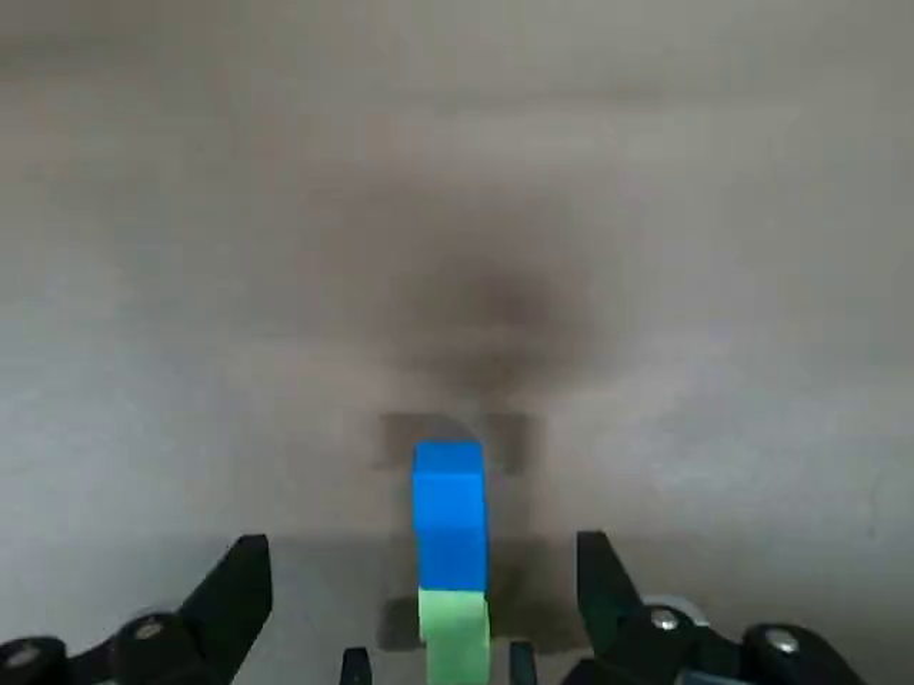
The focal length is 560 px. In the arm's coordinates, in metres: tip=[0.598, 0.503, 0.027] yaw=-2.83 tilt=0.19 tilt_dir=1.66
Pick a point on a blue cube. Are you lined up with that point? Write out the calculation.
Blue cube: pixel (450, 513)
Going straight down, the gripper lands at: (428, 538)
Offset right in the picture ≈ 0.007 m
Offset up in the picture ≈ 0.020 m
Picture right, in the arm's axes = (cos(yaw), sin(yaw)) = (cos(-2.83), sin(-2.83)) = (-0.952, -0.307)
Picture up, in the arm's axes = (-sin(yaw), cos(yaw)) = (0.307, -0.952)
Move = offset right · picture right + offset up · picture up = 0.007 · (-0.952, -0.307) + 0.020 · (0.307, -0.952) = (-0.001, -0.021) m
New position = tip + move = (0.598, 0.503) + (-0.001, -0.021) = (0.597, 0.482) m
Length of the move = √((-0.001)² + (-0.021)²) = 0.021 m
Lined up (within 0.02 m)? 0.021 ≥ 0.02, so no
